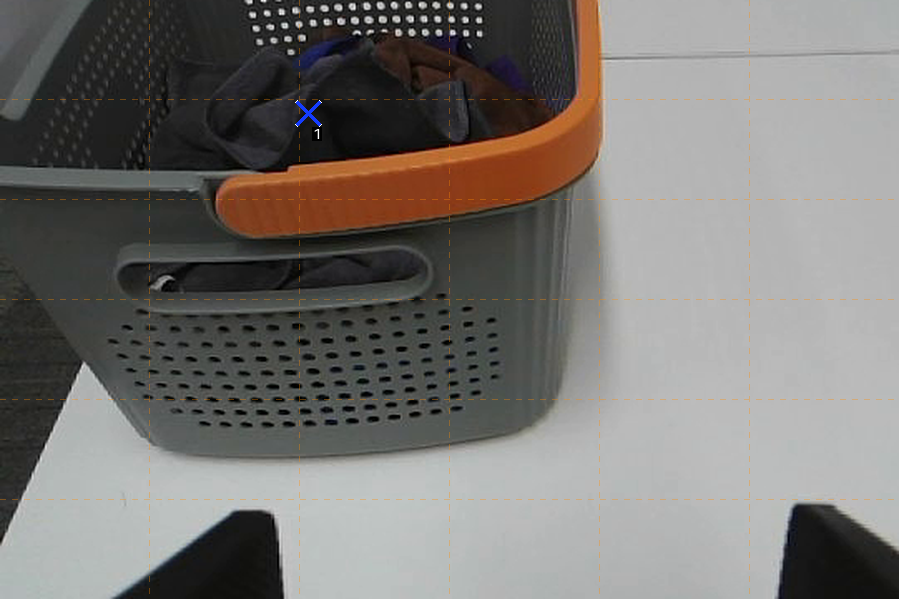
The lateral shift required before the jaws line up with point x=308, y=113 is 0.102 meters to the left.
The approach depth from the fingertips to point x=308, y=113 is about 0.314 meters.
